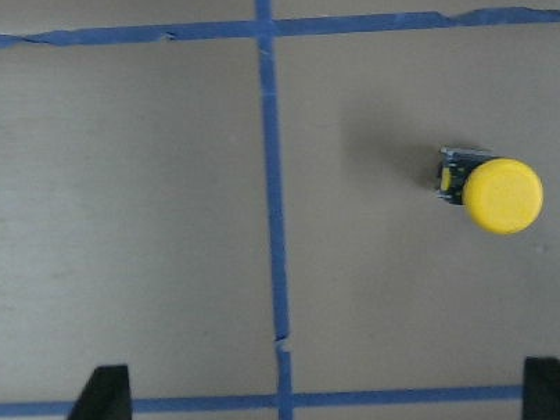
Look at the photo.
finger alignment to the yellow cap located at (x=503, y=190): 100 mm right; 17 mm up.
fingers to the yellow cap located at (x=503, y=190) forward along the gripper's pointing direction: 161 mm.
